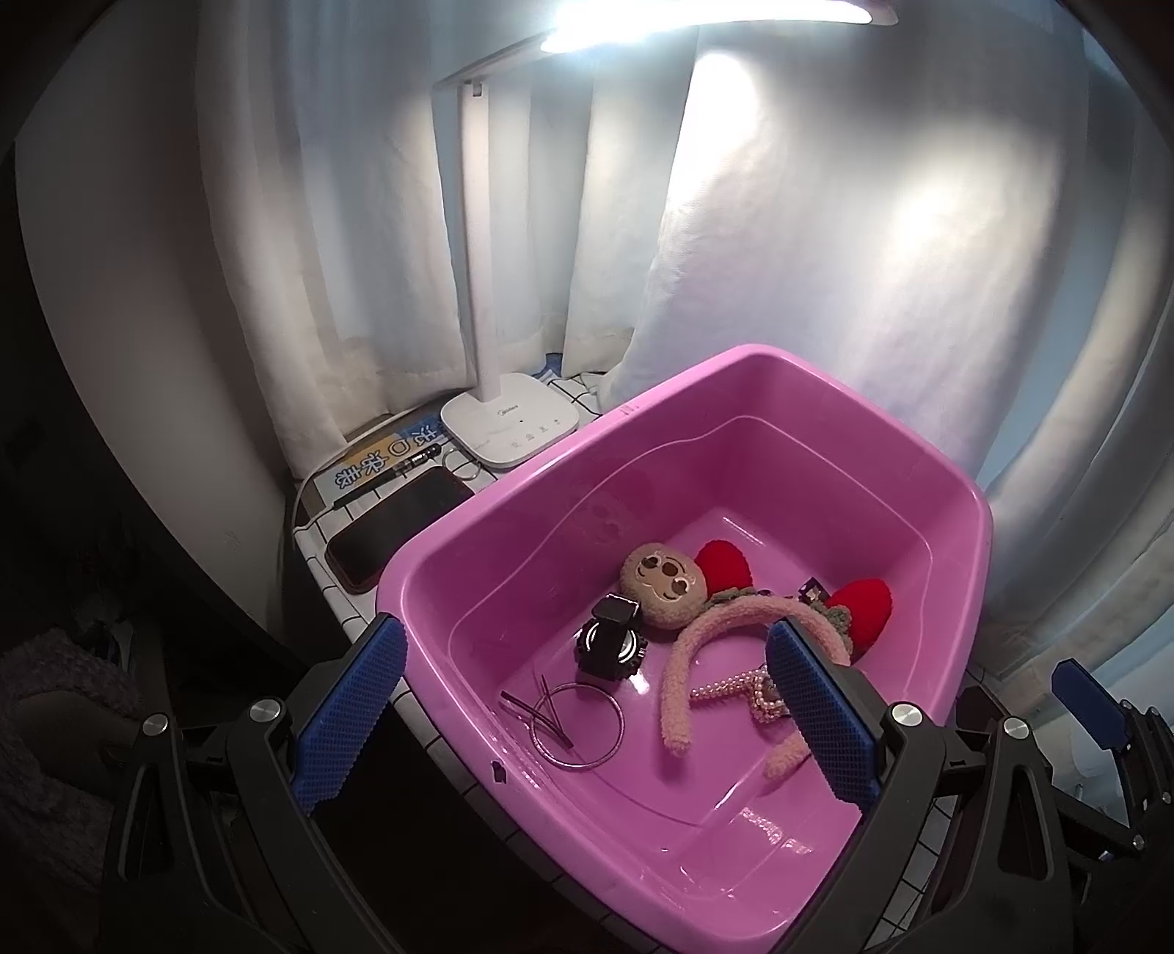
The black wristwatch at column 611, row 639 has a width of 5.3 cm.
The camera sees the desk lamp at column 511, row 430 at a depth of 51.4 cm.
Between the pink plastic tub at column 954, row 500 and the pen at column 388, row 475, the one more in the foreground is the pink plastic tub.
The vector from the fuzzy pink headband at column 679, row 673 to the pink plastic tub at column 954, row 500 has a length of 25.5 cm.
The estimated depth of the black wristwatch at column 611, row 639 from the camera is 31.4 cm.
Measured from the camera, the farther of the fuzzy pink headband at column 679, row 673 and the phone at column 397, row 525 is the phone.
